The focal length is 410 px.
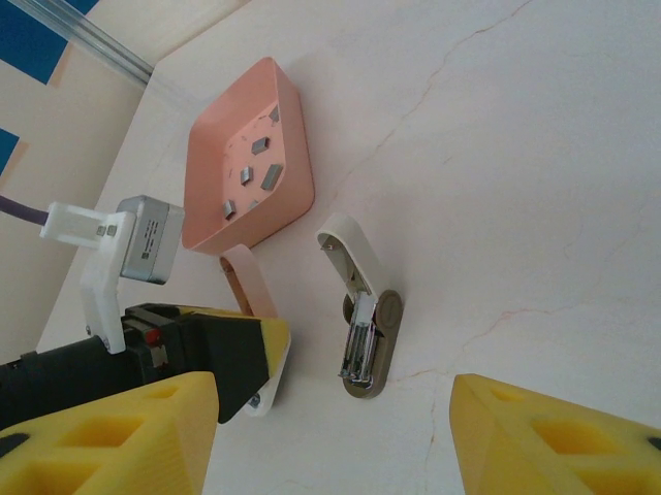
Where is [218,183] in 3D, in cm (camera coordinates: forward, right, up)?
(43.8, -11.9, 7.0)

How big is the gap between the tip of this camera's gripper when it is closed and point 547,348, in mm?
145

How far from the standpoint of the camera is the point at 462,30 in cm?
30.7

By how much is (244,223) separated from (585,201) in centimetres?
23.4

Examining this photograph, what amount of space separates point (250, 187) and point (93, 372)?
250mm

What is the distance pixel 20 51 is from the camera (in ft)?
2.237

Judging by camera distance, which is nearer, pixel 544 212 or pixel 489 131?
pixel 544 212

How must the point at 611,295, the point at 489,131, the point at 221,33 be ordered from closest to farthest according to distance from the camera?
the point at 611,295
the point at 489,131
the point at 221,33

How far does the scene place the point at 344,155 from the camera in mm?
339

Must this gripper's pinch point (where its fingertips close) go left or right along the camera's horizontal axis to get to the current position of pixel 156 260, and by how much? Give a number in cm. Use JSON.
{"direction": "left", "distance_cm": 8.9}

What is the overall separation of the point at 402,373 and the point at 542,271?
3.75 inches

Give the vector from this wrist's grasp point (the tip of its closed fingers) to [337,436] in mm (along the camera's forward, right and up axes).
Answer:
(153, 4, -82)

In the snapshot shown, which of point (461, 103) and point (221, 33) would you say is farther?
point (221, 33)

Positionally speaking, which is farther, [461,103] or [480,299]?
[461,103]

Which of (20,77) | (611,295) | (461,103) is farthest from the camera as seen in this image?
(20,77)

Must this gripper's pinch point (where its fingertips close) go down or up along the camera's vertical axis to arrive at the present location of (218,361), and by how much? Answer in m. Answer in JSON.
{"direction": "down", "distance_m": 0.027}

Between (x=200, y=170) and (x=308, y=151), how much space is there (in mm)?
130

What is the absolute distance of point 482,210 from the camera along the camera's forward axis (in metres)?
0.241

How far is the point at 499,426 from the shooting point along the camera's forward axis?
0.069 meters

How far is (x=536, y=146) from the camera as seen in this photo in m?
0.235

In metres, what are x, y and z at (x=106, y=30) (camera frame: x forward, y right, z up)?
(0.758, -0.418, 0.411)

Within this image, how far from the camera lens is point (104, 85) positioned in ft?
2.576

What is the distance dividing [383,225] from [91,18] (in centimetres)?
77.0

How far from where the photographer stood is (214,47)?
0.625 metres

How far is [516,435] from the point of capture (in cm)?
6.4

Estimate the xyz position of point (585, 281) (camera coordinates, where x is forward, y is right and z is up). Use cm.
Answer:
(19.4, 12.4, -1.6)
